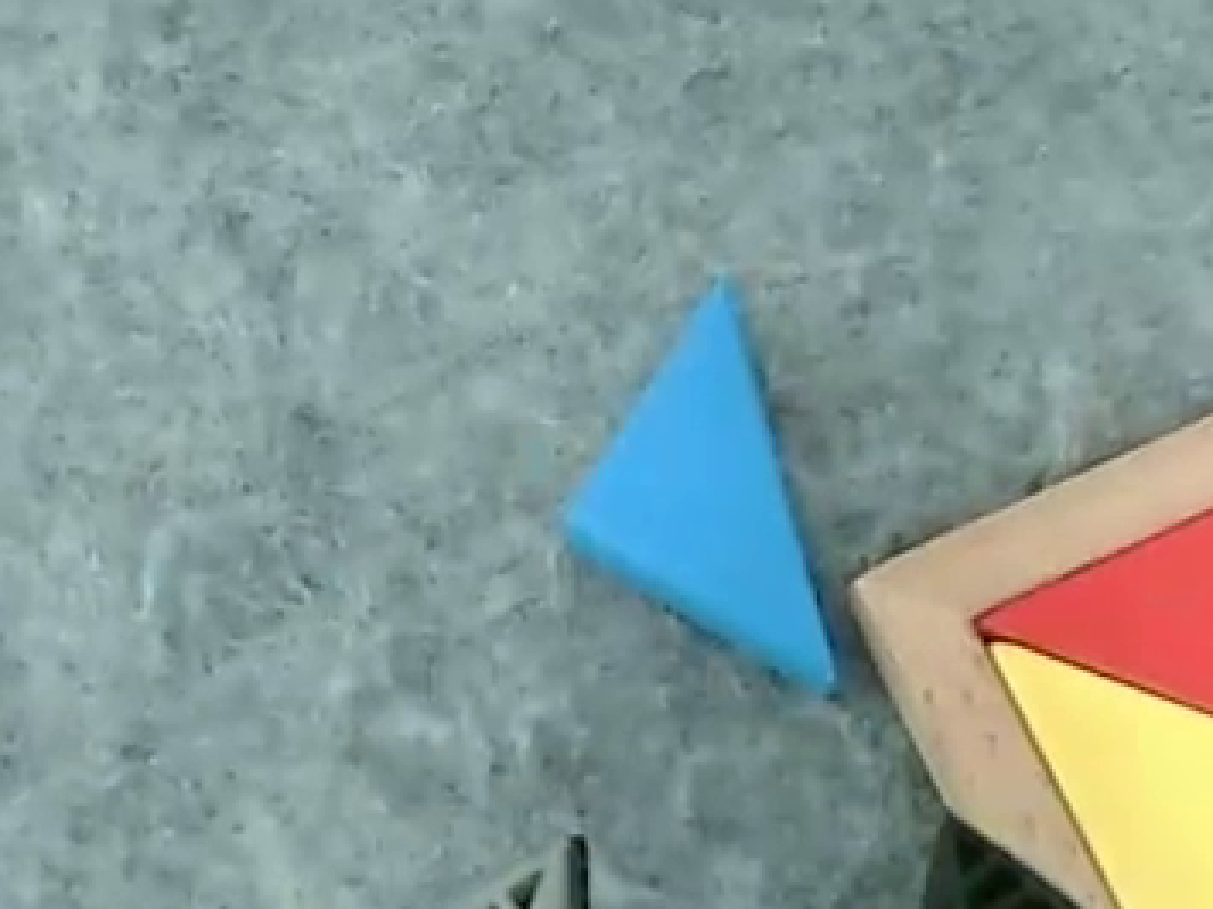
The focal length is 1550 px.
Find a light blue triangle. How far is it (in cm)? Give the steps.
Location: (681, 510)
Edges: (577, 542), (784, 485)
Apparent size = sqrt((784 - 577)**2 + (542 - 485)**2) = 215 px
Physical size ~ 2.2 cm
Distance from the camera = focal length * physical size / apparent size = 1550 * 2.2 / 215 = 15.9 cm
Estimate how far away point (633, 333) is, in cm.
17.0
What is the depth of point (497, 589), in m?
0.16
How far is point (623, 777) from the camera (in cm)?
16.0
